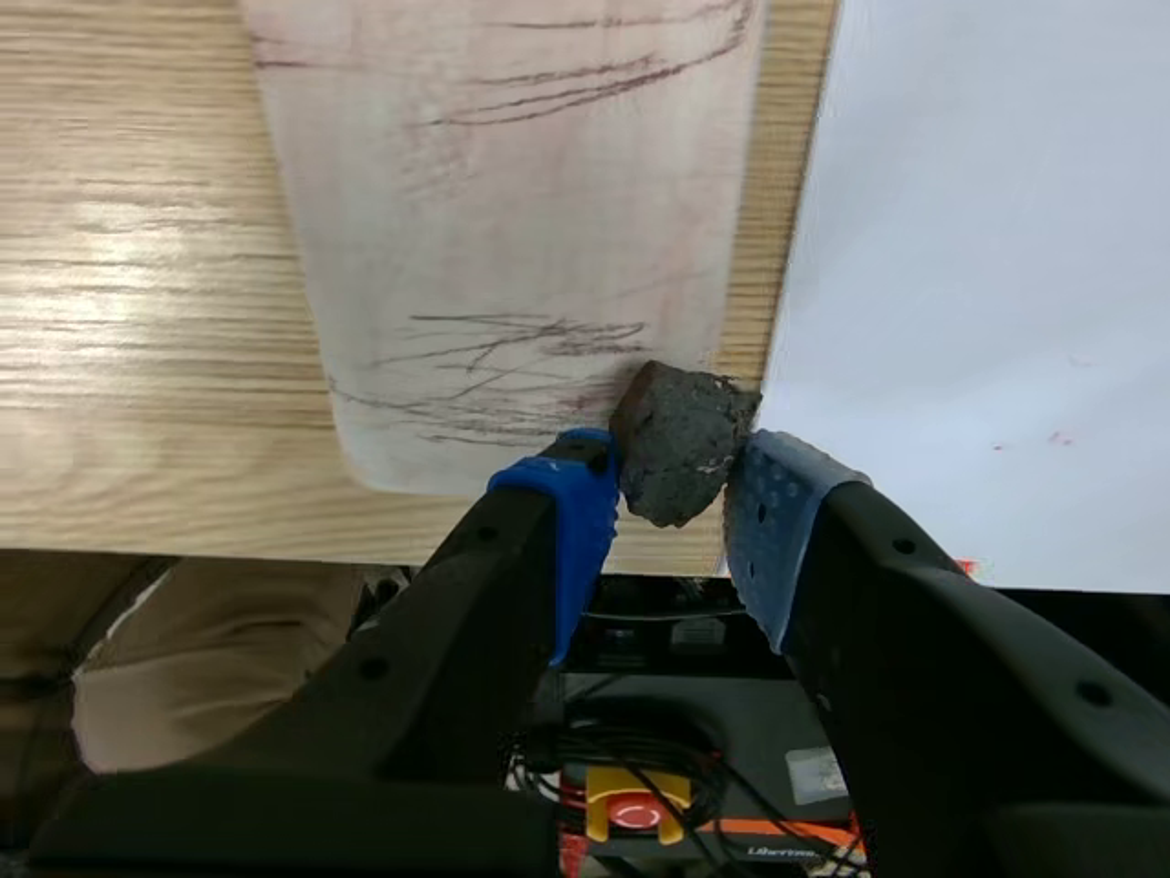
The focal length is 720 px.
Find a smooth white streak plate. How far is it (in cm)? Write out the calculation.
Location: (494, 240)
Endpoints: (300, 247), (732, 247)
Size in the image = 732 − 300 = 432 px
Physical size ≈ 6.0 cm
Distance from the camera = focal length × physical size ÷ size in the image = 720 × 6.0 ÷ 432 = 10.0 cm
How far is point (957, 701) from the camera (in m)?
0.08
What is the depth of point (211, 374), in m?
0.13
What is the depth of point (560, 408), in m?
0.12
